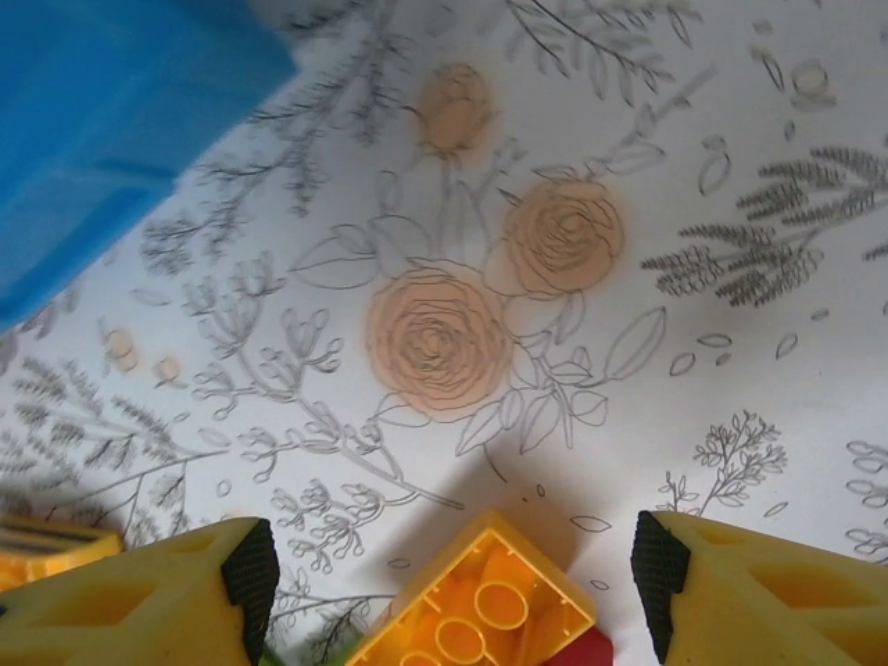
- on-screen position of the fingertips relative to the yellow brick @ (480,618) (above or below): above
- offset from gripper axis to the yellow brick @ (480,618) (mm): right by 7, down by 47
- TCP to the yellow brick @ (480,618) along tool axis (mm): 20
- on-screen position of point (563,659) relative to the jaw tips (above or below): below
